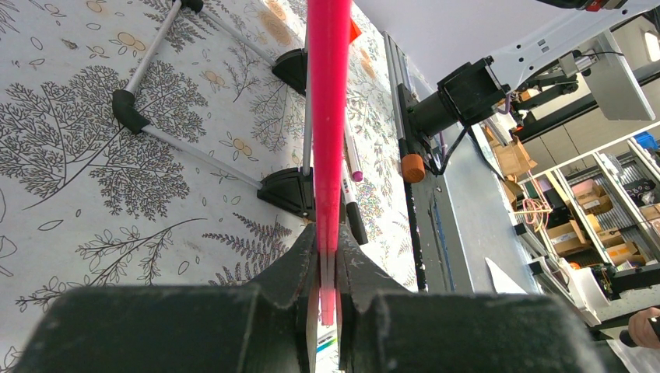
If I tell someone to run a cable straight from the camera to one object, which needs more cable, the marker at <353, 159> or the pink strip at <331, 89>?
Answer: the marker
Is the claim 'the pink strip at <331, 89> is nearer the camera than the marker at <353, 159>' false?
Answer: no
